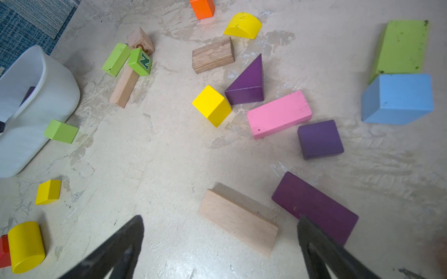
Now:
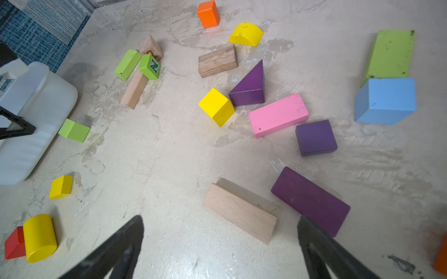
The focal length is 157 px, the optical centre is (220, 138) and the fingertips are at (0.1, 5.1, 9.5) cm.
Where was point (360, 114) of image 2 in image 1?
[369, 114]
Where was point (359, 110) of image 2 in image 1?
[367, 109]
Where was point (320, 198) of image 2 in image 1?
[325, 206]
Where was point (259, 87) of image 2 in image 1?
[258, 84]
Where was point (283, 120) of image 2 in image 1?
[284, 121]
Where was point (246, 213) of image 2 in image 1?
[244, 222]
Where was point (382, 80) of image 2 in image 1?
[394, 76]
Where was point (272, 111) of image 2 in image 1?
[272, 110]
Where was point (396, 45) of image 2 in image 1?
[408, 37]
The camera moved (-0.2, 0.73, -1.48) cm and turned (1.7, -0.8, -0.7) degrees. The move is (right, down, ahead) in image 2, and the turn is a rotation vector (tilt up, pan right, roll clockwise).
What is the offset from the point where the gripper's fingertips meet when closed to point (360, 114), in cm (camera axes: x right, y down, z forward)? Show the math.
Match in image 1: (369, 114)
Lens distortion: small
With the camera's turn undone = (369, 114) rotated by (-1.7, 0.8, 0.7) degrees = (373, 120)
Parallax in x = 373 − 360 = 13 px
Pixels from centre = 373 − 220 = 153 px
Depth = (focal length × move right − pixels from centre × move ahead) ÷ parallax = (157 × (-0.2) − 153 × (-1.48)) ÷ 13 = (-31.4 − (-226.44)) ÷ 13 = 195.04 ÷ 13 = 15.0 cm
Right of the camera ≈ 13.3 cm
Down from the camera ≈ -2.1 cm
From the fingertips = (right, down, depth) − fingertips = (13.3, -2.1, 15.0) − (0.1, 5.1, 9.5) = (13.2, -7.2, 5.5) cm
Would closing now pinch that exact spot? no
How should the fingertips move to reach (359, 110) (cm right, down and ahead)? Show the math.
Match in image 1: (367, 109)
Lens distortion: small
With the camera's turn undone = (367, 109) rotated by (-1.7, 0.8, 0.7) degrees = (371, 115)
Parallax in x = 371 − 359 = 12 px
Pixels from centre = 371 − 220 = 151 px
Depth = (focal length × move right − pixels from centre × move ahead) ÷ parallax = (157 × (-0.2) − 151 × (-1.48)) ÷ 12 = (-31.4 − (-223.48)) ÷ 12 = 192.08 ÷ 12 = 16.0 cm
Right of the camera ≈ 14.1 cm
Down from the camera ≈ -2.7 cm
From the fingertips = (right, down, depth) − fingertips = (14.1, -2.7, 16.0) − (0.1, 5.1, 9.5) = (14.0, -7.8, 6.5) cm
Would closing now pinch that exact spot? no
